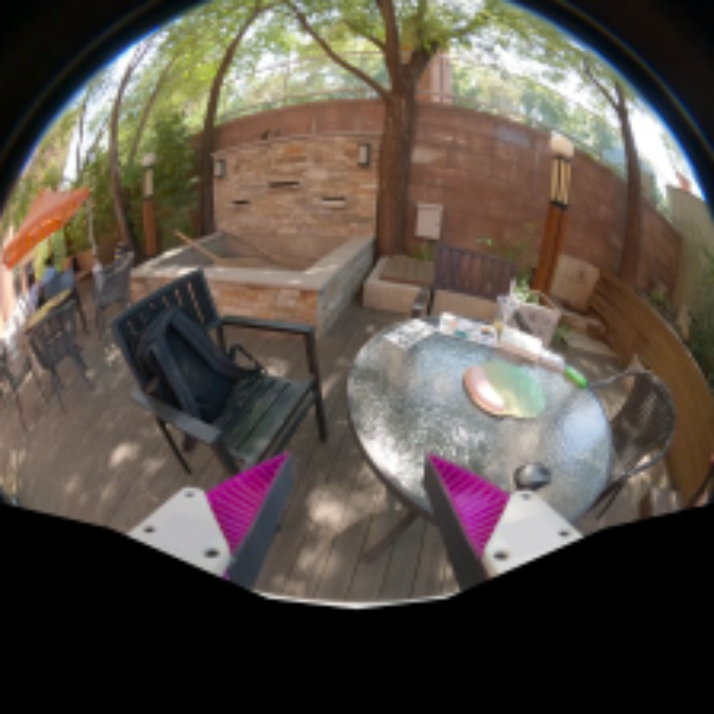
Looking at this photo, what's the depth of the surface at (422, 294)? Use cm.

about 136.2 centimeters

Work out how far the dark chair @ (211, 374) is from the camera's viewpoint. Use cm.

about 94.7 centimeters

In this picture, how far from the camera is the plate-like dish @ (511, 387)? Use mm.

about 668 millimeters

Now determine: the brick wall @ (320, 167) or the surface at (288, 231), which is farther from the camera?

the surface at (288, 231)

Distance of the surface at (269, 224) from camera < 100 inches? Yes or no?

no

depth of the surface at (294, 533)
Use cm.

about 97.4 centimeters

